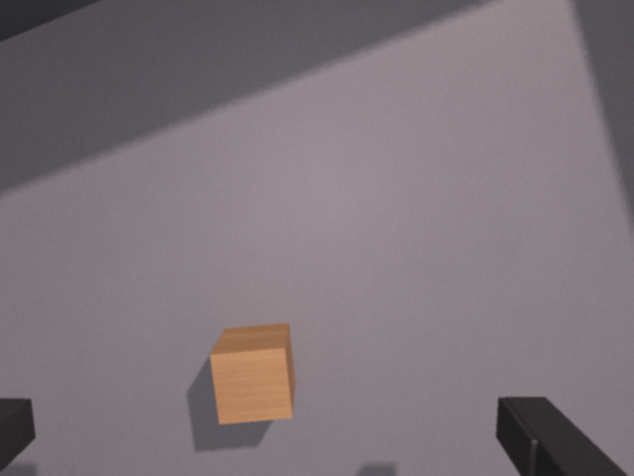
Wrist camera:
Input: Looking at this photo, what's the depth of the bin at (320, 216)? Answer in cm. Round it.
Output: 14 cm or so.
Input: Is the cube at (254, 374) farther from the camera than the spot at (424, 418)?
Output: no
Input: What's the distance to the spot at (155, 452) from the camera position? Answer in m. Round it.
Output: Estimated at 0.15 m.
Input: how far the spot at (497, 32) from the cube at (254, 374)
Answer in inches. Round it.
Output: I get 5 in.
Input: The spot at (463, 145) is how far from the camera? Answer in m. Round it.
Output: 0.14 m from the camera.
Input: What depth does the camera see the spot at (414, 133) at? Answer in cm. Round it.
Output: Looks like 14 cm.
